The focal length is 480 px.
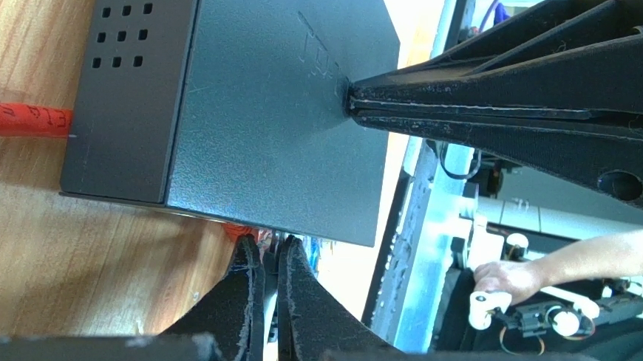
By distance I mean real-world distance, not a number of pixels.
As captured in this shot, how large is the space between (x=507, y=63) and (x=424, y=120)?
1.15 inches

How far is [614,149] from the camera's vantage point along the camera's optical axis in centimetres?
12.5

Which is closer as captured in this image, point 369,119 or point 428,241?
point 369,119

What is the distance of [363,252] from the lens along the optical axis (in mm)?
351

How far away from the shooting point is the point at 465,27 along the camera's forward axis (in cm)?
53.8

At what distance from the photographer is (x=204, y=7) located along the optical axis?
88 millimetres

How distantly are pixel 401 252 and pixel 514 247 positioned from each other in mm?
748

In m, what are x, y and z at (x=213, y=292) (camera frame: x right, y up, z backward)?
(-0.022, -0.023, -0.095)

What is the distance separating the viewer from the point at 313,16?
13.6cm

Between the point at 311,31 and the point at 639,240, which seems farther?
the point at 639,240

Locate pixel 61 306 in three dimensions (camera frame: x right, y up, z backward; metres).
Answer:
(-0.058, -0.028, -0.101)

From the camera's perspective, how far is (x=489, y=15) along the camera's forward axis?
601 mm

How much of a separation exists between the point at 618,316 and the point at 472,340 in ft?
0.914

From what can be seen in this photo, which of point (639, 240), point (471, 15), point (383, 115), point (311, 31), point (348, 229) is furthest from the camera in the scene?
point (639, 240)

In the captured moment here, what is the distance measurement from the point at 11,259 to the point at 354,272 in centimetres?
26.4

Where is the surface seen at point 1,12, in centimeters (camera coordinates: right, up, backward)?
(-5.6, 2.9, -7.9)

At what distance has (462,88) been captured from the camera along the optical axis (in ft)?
0.468

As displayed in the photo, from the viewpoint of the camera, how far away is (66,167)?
91 mm

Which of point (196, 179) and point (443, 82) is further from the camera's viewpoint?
point (443, 82)

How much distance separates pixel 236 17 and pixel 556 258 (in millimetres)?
1047

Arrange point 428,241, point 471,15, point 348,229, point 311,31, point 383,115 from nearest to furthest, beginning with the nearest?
point 311,31, point 383,115, point 348,229, point 471,15, point 428,241

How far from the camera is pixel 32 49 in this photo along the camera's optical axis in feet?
0.279
